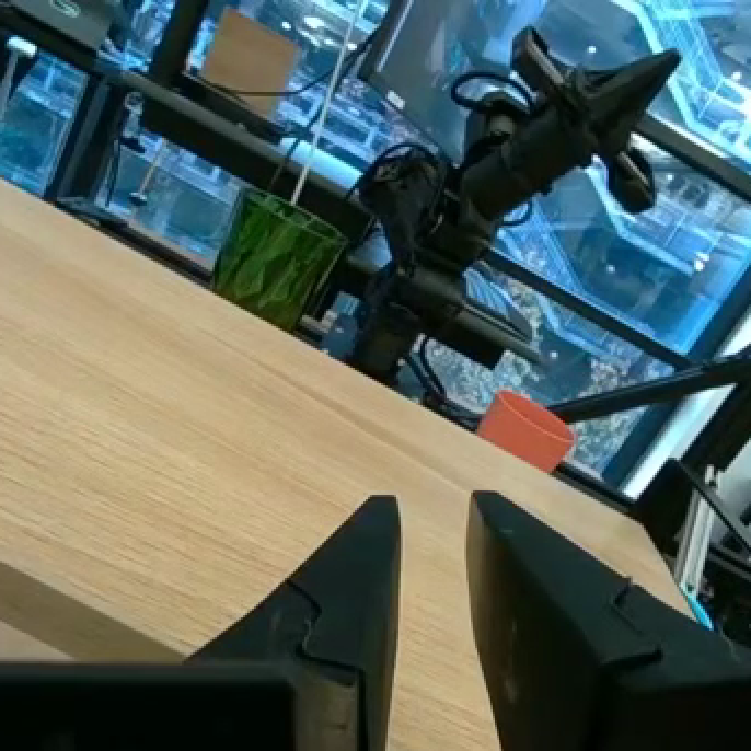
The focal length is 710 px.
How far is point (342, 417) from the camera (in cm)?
24.7
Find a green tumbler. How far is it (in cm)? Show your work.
Pixel: (283, 248)
Edge pixels: (228, 235), (321, 284)
Span in the image = √((321 - 228)² + (284 - 235)²) = 105 px
True span ≈ 8.9 cm
Depth = focal length · true span / span in the image = 710 · 8.9 / 105 = 60.2 cm
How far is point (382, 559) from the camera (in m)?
0.08
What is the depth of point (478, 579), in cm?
9.2
